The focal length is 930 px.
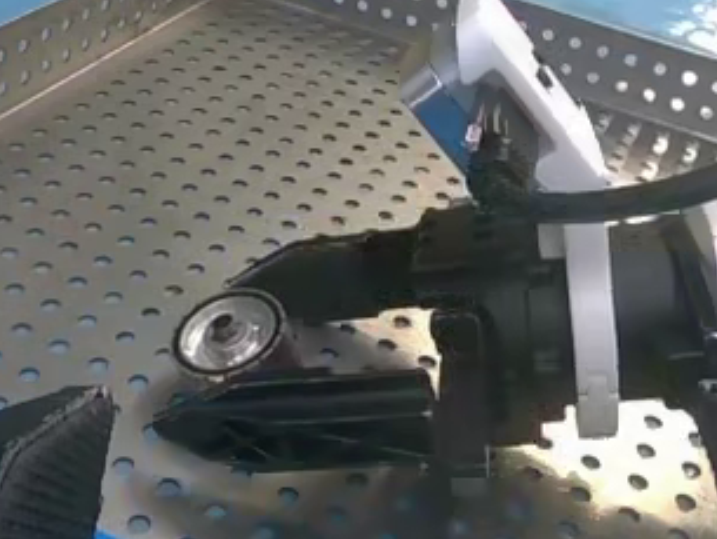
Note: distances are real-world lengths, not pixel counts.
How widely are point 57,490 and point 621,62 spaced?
0.454 metres

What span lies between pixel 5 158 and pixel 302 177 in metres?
0.121

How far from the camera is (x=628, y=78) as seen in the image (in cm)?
48.8

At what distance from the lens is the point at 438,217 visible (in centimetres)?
25.2

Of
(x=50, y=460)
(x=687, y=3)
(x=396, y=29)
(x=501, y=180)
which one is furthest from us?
(x=687, y=3)

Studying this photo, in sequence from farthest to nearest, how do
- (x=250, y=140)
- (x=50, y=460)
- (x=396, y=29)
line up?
(x=396, y=29) > (x=250, y=140) > (x=50, y=460)

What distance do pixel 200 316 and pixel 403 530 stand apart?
88mm

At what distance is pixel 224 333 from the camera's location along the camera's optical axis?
27.1cm

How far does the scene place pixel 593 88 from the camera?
0.494 metres

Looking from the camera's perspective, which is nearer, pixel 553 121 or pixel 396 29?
pixel 553 121

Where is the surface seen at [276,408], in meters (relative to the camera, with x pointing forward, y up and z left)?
(0.244, -0.038, 0.022)

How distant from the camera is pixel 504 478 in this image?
270 millimetres

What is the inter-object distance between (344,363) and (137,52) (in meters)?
0.236

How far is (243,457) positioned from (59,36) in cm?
24.8

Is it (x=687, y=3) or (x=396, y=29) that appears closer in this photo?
(x=396, y=29)

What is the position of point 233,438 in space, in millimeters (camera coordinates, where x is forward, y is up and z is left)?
(252, -48, 35)

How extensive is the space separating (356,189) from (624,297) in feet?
0.569

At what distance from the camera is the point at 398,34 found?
0.524m

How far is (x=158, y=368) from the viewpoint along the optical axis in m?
0.286

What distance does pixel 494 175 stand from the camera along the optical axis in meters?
0.205

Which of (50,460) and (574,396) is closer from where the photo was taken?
(50,460)

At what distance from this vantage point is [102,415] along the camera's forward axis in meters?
0.099

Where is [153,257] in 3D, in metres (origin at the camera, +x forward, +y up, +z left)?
(0.332, 0.004, 0.074)
